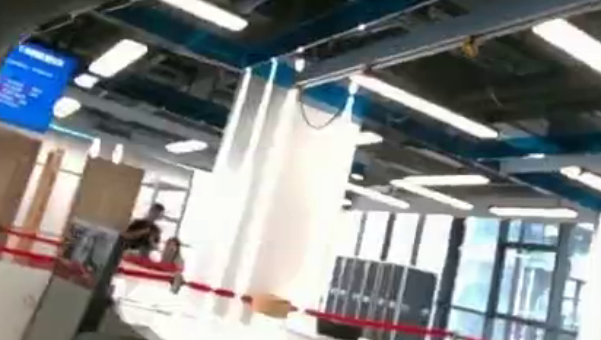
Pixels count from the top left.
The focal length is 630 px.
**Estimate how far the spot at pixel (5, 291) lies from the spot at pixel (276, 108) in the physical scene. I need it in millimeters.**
3195

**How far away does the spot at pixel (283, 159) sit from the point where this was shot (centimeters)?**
442.8

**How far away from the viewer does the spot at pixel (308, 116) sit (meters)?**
4.524

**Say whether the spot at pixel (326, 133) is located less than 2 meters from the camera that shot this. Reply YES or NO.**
NO

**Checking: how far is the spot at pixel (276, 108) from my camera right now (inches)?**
179.9

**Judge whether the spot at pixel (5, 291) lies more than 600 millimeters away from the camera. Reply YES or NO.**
YES

